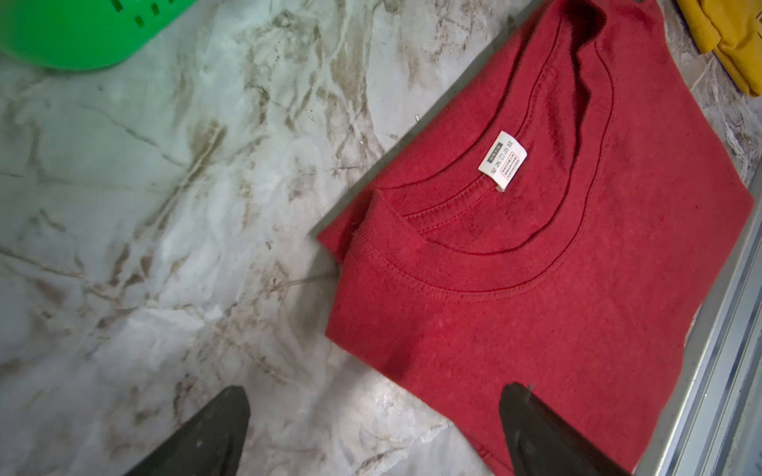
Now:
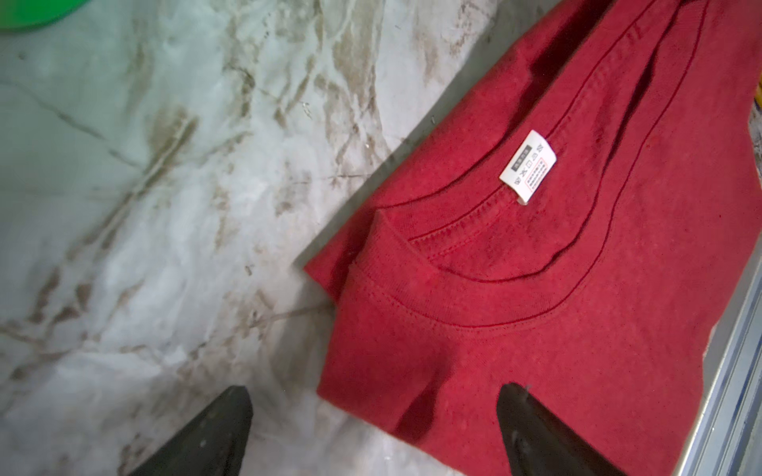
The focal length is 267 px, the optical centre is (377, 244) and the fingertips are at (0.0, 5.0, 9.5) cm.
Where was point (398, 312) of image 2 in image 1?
[392, 272]
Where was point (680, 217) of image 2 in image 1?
[655, 208]
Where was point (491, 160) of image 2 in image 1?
[471, 153]
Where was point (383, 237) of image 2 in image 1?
[380, 211]
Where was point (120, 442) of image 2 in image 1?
[175, 379]
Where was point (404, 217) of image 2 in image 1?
[398, 198]
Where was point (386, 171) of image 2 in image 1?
[384, 161]
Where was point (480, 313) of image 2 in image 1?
[464, 280]
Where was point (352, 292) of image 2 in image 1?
[354, 252]
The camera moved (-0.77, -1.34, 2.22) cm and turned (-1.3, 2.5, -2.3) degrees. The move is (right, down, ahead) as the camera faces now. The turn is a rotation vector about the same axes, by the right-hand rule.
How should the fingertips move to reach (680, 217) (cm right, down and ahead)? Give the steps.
In image 1: (655, 208)
Lens distortion: small
Without the rotation = (655, 208) rotated by (1.3, -2.5, 2.3) degrees = (634, 214)
Shift in x = 634 - 680 = -46 px
Pixels from centre = 634 - 377 = 257 px
Depth = (focal length · move right - pixels from centre · move ahead) / shift = (267 · (-0.77) - 257 · 2.22) / (-46) = (-205.59 - 570.54) / (-46) = -776.13 / (-46) = 16.9 cm
Right of the camera ≈ 19.3 cm
Down from the camera ≈ -1.6 cm
Offset = (right, down, depth) - fingertips = (19.3, -1.6, 16.9) - (0.0, 5.0, 9.5) = (19.3, -6.6, 7.4) cm
Would closing now pinch that exact spot? no
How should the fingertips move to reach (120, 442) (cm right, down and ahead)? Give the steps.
In image 1: (175, 379)
Lens distortion: small
Without the rotation = (175, 379) rotated by (1.3, -2.5, 2.3) degrees = (153, 367)
Shift in y = 367 - 442 = -75 px
Pixels from centre = 367 - 244 = 123 px
Depth = (focal length · move down - pixels from centre · move ahead) / shift = (267 · (-1.34) - 123 · 2.22) / (-75) = (-357.78 - 273.06) / (-75) = -630.84 / (-75) = 8.4 cm
Right of the camera ≈ -8.1 cm
Down from the camera ≈ 5.8 cm
Offset = (right, down, depth) - fingertips = (-8.1, 5.8, 8.4) - (0.0, 5.0, 9.5) = (-8.1, 0.8, -1.1) cm
Would closing now pinch that exact spot? no
